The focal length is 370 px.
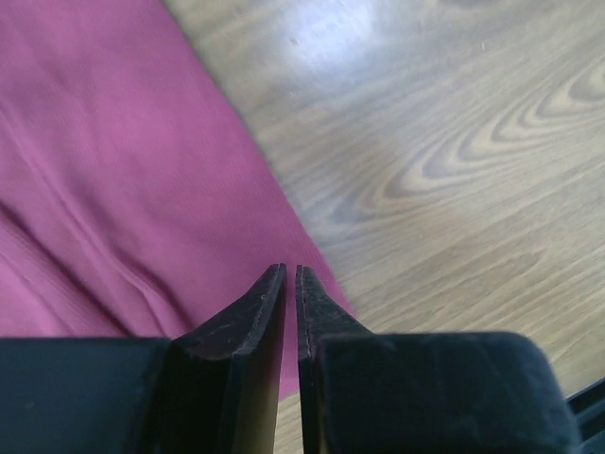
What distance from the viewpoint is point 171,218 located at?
0.516 feet

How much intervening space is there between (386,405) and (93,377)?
0.026 meters

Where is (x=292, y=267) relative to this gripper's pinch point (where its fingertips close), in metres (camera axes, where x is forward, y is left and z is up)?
(0.027, 0.000, 0.000)

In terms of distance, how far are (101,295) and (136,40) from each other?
106 mm

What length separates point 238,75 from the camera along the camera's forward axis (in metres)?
0.151

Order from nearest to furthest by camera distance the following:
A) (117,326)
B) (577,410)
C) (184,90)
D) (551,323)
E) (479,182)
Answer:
(577,410)
(184,90)
(117,326)
(479,182)
(551,323)

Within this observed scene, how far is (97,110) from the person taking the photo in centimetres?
14.1

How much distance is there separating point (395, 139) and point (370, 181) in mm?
22

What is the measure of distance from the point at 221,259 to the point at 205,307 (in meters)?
0.025

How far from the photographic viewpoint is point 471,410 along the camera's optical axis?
3.0 cm

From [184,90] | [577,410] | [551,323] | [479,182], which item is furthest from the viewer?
[551,323]

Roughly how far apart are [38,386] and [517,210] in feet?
0.708

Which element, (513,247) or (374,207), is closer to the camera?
(374,207)

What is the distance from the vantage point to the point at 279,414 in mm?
198

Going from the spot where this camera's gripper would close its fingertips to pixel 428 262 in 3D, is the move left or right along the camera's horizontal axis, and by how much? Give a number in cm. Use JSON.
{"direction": "right", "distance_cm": 7.1}

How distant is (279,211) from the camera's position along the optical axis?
16.7 centimetres

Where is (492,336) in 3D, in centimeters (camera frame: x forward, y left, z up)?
(3.4, -1.7, -1.0)

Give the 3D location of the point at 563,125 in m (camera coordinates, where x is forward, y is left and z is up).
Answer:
(0.189, -0.134, 0.055)

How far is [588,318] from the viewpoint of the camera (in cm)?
22.9

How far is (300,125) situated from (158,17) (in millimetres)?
67

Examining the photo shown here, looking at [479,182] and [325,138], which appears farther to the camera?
[479,182]

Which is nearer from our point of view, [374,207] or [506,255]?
[374,207]

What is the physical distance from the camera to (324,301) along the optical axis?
104mm

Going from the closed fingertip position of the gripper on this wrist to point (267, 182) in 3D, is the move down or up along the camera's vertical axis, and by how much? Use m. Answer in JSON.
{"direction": "up", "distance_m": 0.038}

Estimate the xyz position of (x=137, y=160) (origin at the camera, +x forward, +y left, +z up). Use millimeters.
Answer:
(150, 68, 29)

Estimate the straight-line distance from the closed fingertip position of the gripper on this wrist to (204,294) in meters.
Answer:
0.046

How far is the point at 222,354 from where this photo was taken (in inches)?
2.71
